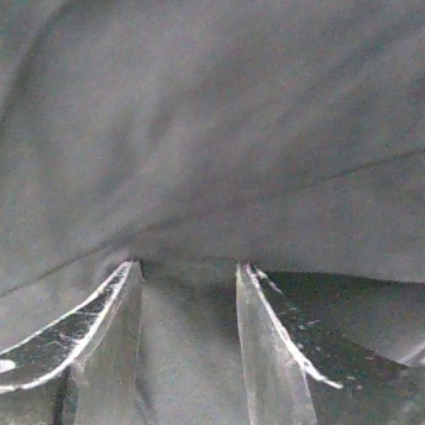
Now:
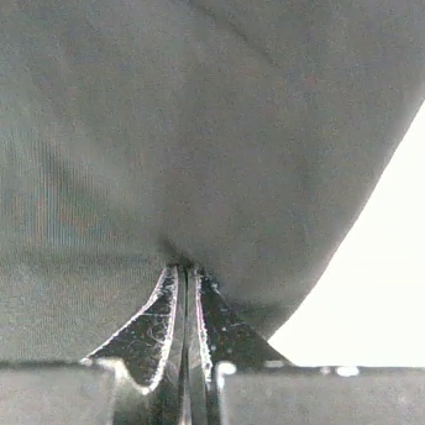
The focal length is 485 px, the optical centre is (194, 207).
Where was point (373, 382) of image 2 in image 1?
on the gripper
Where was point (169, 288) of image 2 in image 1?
on the gripper
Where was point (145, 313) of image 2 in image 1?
on the gripper
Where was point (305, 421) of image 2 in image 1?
on the gripper
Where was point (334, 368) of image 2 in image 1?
on the gripper
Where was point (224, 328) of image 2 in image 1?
on the gripper
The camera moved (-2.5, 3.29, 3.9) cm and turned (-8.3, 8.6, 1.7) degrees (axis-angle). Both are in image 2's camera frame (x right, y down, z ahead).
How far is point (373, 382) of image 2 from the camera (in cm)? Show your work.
Same point in image 1: it moves with the camera, so can't triangulate
Depth ≈ 3.3 cm
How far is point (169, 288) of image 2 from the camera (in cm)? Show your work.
Same point in image 1: it moves with the camera, so can't triangulate
Depth ≈ 11.9 cm
